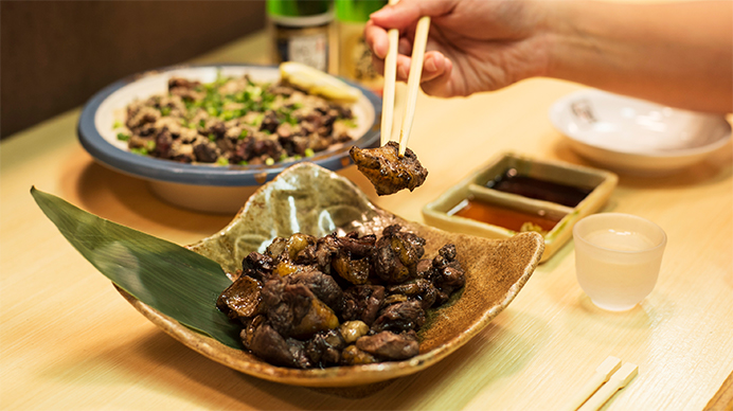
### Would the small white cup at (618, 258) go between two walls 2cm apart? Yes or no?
no

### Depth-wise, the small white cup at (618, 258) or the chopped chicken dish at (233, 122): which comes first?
Should be the small white cup.

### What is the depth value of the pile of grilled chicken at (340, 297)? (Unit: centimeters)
Estimated at 49.2cm.

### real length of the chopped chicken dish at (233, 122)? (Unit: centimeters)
My estimate is 16.1cm.

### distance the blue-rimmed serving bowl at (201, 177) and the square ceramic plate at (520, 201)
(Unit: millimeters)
I'd say 199mm.

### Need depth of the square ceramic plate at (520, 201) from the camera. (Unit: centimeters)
Around 63.0cm.

